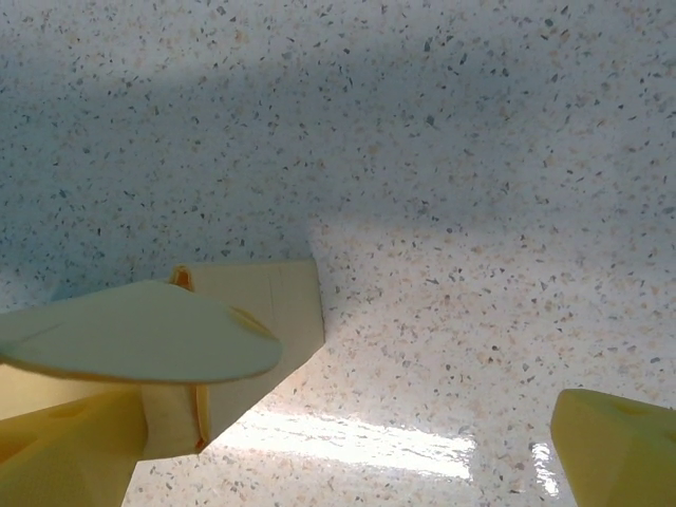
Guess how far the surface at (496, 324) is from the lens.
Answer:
0.174 m
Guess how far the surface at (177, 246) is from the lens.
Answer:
0.203 m
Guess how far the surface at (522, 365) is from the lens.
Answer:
0.172 m
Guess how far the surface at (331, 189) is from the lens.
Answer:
0.186 m
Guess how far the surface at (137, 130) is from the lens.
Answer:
0.204 m
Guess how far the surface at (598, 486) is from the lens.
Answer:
0.078 m
